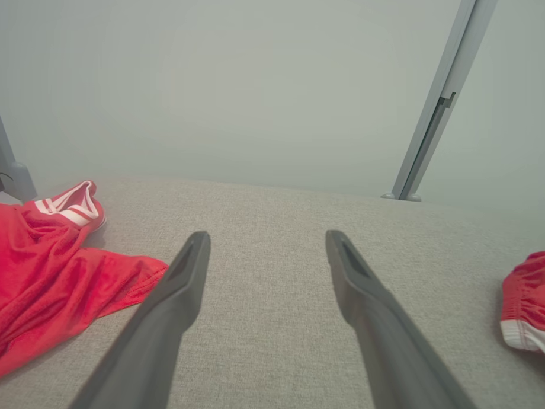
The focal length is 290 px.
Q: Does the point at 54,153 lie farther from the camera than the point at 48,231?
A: Yep.
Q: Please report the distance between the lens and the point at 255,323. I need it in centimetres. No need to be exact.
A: Approx. 23 cm.
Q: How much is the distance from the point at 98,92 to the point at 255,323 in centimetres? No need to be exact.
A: Approx. 65 cm.
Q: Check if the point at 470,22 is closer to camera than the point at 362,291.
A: Nope.
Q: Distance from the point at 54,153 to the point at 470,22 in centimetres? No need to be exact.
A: Approx. 98 cm.
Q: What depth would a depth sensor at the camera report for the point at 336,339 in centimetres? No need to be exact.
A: Approx. 23 cm.
